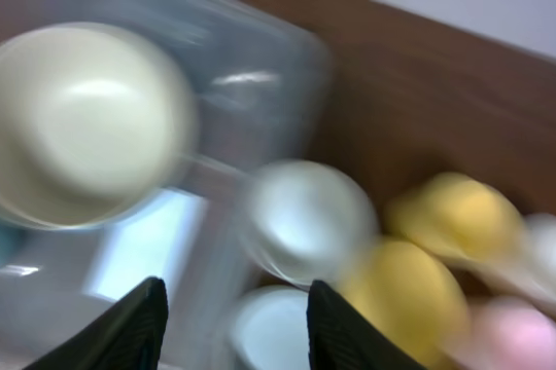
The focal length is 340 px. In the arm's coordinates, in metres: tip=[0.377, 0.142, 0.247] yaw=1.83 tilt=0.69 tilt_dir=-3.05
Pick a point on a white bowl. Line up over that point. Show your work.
White bowl: at (69, 116)
Where the gripper would land: (199, 278)
Offset right in the image ~ -0.134 m
Offset up in the image ~ 0.154 m
Image right, in the arm's axes = (cos(yaw), sin(yaw)) = (cos(1.83), sin(1.83)) = (-0.256, 0.967)
Image up, in the arm's axes = (-sin(yaw), cos(yaw)) = (-0.967, -0.256)
Move = offset right * image right + offset up * image up = -0.134 * (-0.256, 0.967) + 0.154 * (-0.967, -0.256) = (-0.115, -0.169) m
Goal = tip + move = (0.377, 0.142) + (-0.115, -0.169) = (0.262, -0.027) m
Distance to move = sqrt((-0.115)**2 + (-0.169)**2) = 0.204 m
Lined up to begin with (within 0.02 m)? 0.204 >= 0.02, so no
